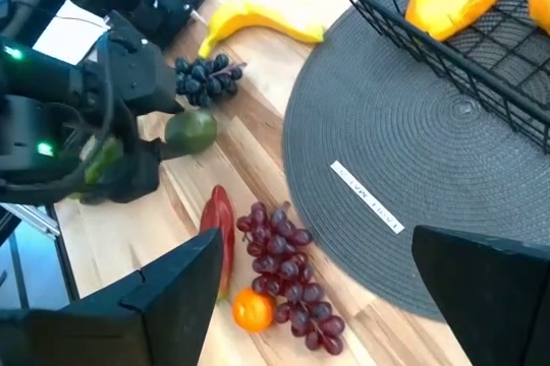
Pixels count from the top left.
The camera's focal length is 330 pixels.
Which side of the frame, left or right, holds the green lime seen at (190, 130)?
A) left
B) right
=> A)
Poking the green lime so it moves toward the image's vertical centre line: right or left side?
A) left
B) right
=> A)
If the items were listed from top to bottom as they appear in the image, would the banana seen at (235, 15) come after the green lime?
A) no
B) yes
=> A)
